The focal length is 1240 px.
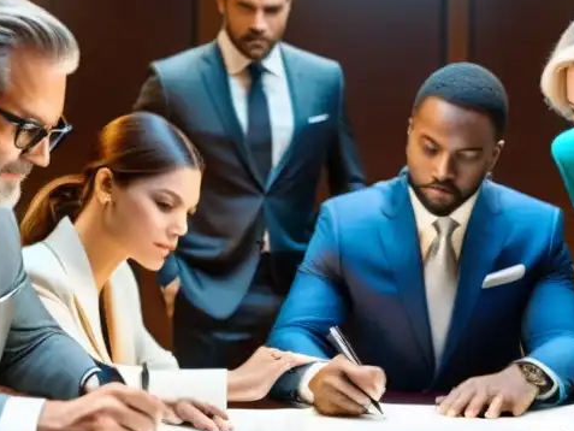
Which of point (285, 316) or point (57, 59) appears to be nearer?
point (57, 59)

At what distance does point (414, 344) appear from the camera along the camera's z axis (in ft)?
8.26

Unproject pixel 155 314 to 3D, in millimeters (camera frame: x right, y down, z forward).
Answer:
(-595, 453, 5677)

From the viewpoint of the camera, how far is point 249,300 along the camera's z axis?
3969 mm

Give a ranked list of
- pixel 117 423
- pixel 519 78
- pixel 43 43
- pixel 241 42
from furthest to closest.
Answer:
pixel 519 78, pixel 241 42, pixel 43 43, pixel 117 423

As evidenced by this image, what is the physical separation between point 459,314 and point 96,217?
76 cm

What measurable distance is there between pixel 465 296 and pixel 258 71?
168 cm

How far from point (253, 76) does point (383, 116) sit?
2.03m

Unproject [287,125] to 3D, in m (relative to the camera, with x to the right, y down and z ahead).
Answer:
(0.00, -0.28, 3.94)

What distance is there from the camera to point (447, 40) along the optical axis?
19.4ft

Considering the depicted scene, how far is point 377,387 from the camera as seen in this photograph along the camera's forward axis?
74.0 inches

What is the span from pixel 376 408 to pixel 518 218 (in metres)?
0.77

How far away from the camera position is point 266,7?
12.9 feet

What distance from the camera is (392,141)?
5.93 m

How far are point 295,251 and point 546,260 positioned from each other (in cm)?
150

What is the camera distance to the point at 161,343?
5.67 metres

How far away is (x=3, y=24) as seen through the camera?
5.79ft

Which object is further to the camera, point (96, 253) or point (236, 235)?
point (236, 235)

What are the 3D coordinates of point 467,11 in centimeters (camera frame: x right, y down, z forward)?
(86, -97, 589)

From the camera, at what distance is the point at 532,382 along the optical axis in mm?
2024

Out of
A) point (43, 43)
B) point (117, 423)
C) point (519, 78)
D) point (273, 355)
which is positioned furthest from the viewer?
point (519, 78)

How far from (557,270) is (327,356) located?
1.72 feet

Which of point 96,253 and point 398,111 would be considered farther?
point 398,111
